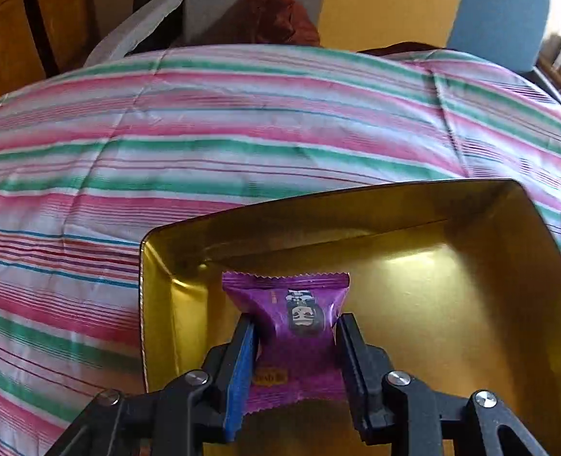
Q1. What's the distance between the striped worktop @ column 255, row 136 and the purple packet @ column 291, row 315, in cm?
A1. About 18.8 centimeters.

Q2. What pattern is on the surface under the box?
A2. It has stripes in pink, white, green and blue.

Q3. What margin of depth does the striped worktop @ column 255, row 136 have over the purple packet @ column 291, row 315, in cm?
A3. About 14.9 centimeters.

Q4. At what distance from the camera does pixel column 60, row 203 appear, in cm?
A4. About 20.9 centimeters.

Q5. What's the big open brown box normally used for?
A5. It's normally used for holding or storing things.

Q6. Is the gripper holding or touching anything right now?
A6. Yes, it has a shiny purple packet between its two black fingers.

